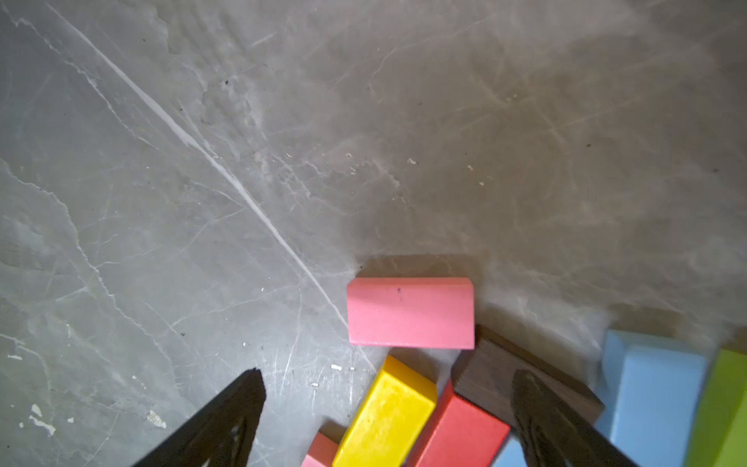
- The dark brown block at (485, 376): how far in front of the fingers, along the direction the hand points (cm)? Round it. Tell me briefly.
- 2 centimetres.
- In this image, how far are the gripper's fingertips from the pink block at (411, 314) (cm)? Round it. Tell me briefly.
- The gap is 4 centimetres.
- Which way must you shift to be aligned with the dark brown block at (485, 376): left or right? Tell me briefly.
- Right, I think.
